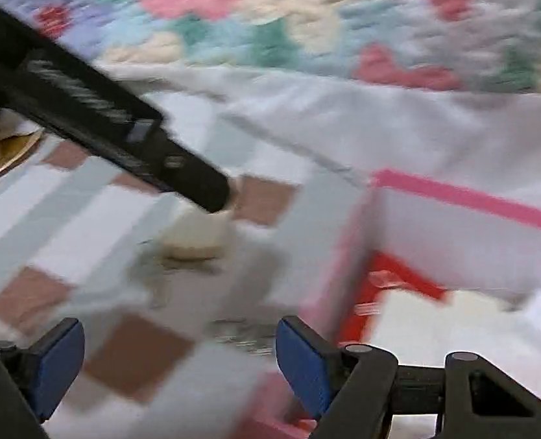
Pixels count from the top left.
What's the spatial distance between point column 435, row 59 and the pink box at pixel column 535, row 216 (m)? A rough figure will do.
0.16 meters.
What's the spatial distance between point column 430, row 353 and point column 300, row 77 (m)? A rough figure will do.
0.30 meters.
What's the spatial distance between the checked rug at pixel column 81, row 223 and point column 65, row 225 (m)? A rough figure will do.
0.02 meters.
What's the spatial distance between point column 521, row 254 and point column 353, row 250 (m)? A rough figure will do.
0.14 meters.
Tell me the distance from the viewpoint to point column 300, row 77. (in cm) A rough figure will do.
48 centimeters.
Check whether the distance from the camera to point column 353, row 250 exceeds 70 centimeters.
No.
